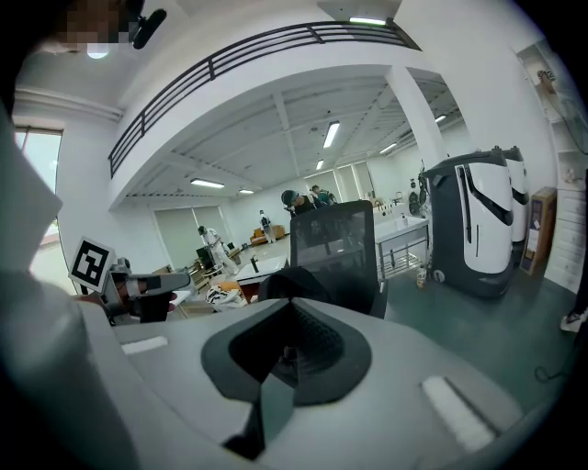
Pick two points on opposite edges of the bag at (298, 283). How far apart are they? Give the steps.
True span ≈ 20.6 cm
Opposite edges: (262, 283), (322, 284)
Span in pixels = √((322 − 262)² + (284 − 283)²) = 60 px
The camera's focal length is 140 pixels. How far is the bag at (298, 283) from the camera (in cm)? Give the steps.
Depth = focal length × true span ÷ span in pixels = 140 × 20.6 ÷ 60 = 48.1 cm
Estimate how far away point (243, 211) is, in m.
6.090
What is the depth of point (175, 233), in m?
3.537
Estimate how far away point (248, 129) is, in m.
2.048
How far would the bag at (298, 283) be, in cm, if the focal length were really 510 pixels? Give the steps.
Depth = focal length × true span ÷ span in pixels = 510 × 20.6 ÷ 60 = 175.1 cm
